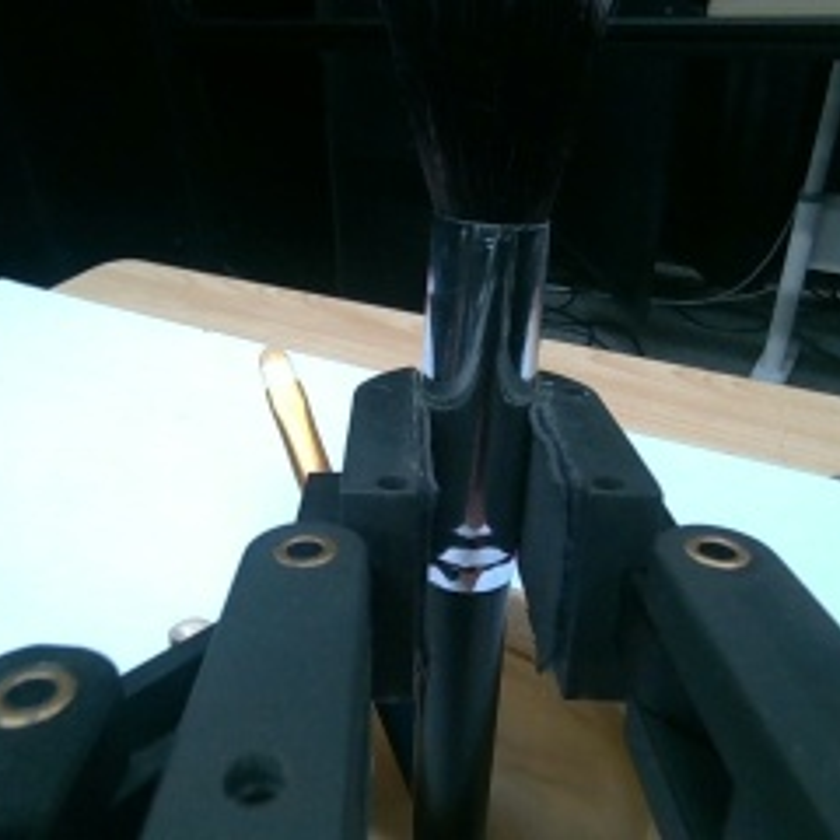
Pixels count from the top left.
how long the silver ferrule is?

Approx. 5 cm

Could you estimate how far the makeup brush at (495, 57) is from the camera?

Approx. 7 cm

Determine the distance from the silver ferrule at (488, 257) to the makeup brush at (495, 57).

Approx. 2 cm

